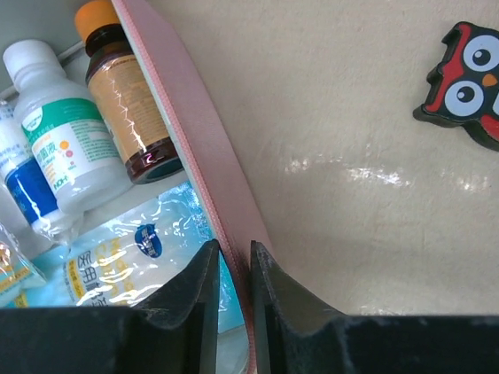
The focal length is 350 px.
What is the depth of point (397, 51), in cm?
19.5
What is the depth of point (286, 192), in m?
0.214
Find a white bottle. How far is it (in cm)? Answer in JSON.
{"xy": [74, 148], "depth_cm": 18.3}
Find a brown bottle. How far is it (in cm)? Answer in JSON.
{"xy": [117, 82], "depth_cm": 17.6}
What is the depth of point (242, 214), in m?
0.167
